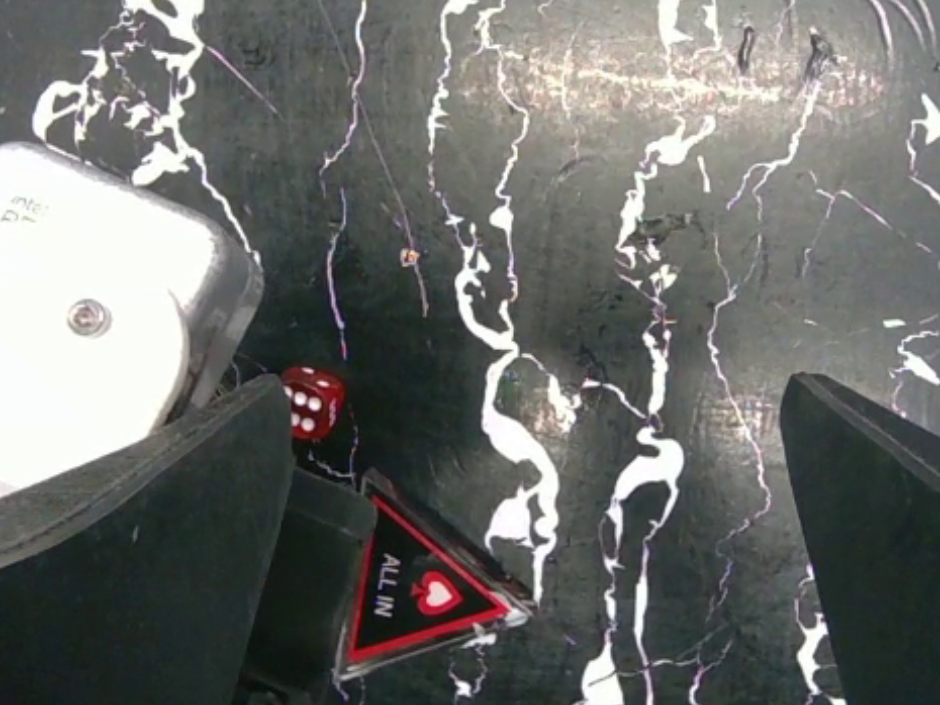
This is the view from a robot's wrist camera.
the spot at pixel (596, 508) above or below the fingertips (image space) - below
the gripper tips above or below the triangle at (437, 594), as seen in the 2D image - above
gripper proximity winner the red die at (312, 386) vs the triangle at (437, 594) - the red die
